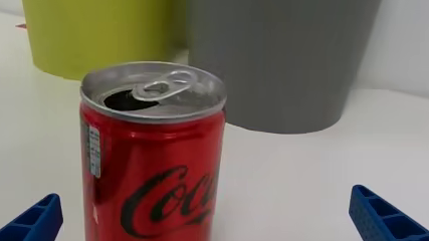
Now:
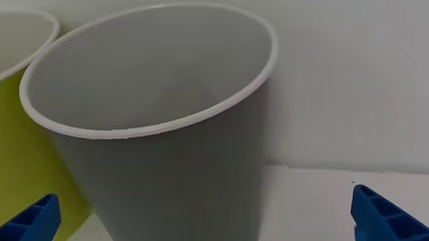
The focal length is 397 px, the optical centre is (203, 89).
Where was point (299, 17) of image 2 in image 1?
out of view
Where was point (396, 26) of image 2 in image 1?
out of view
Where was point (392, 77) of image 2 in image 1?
out of view
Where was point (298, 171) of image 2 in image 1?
[382, 91]
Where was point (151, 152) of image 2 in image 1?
out of view
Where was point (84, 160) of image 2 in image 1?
out of view
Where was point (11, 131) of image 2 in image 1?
out of view
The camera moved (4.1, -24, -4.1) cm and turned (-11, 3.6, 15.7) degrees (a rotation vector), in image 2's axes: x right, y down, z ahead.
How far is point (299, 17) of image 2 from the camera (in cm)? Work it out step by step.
In image 1: out of view, so can't triangulate
Depth ≈ 39.5 cm
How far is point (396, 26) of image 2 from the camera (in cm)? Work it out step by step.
In image 1: out of view, so can't triangulate
Depth ≈ 38.4 cm
